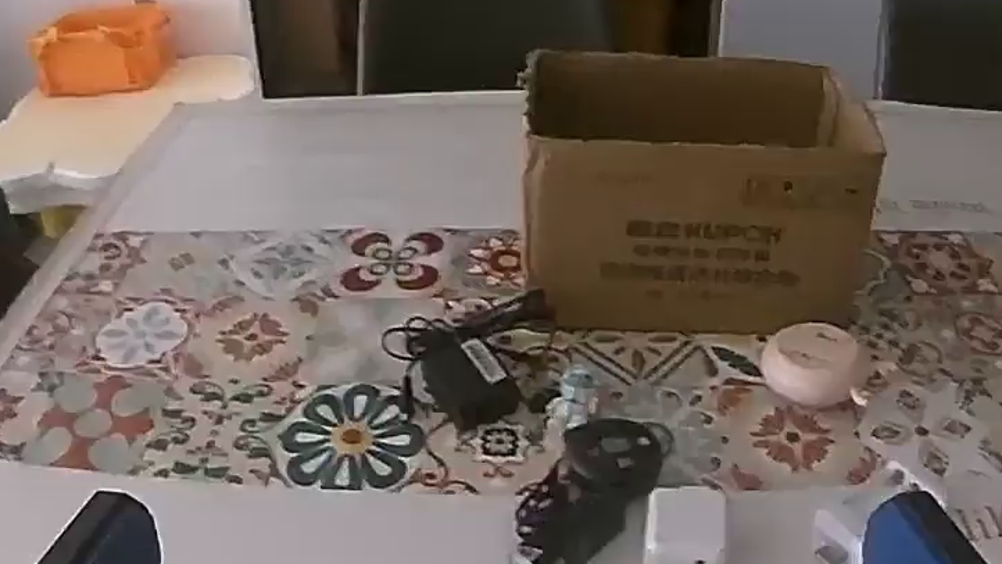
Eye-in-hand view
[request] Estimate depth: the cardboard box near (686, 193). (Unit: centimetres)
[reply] 52.7 centimetres.
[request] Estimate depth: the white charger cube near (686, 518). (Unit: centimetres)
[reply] 42.5 centimetres.
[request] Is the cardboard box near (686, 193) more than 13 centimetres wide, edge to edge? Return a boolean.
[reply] True
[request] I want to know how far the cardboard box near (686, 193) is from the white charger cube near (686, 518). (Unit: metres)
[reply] 0.204 metres.
